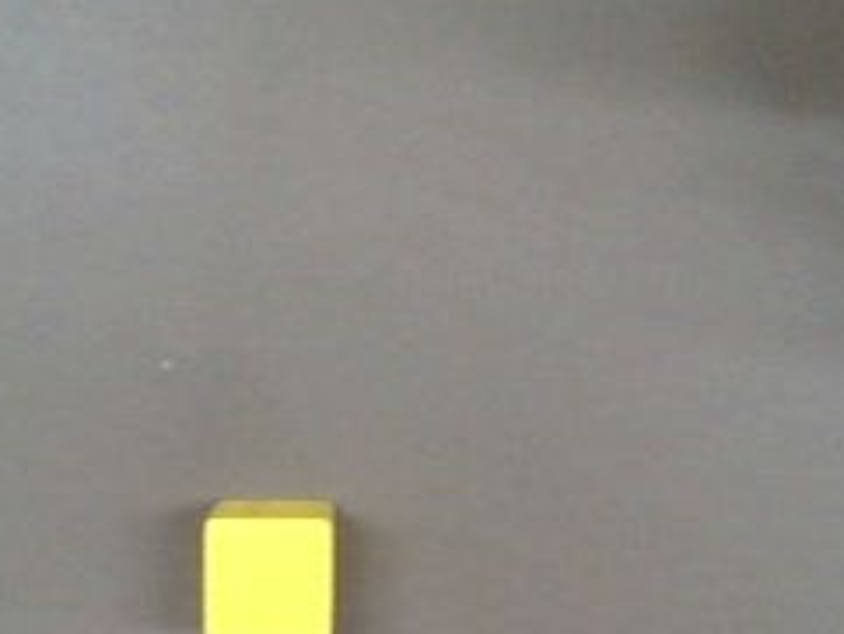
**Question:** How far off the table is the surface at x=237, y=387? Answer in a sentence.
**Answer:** Its height is 0.0 in.

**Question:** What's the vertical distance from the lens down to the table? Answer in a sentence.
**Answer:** It's 22.5 in up.

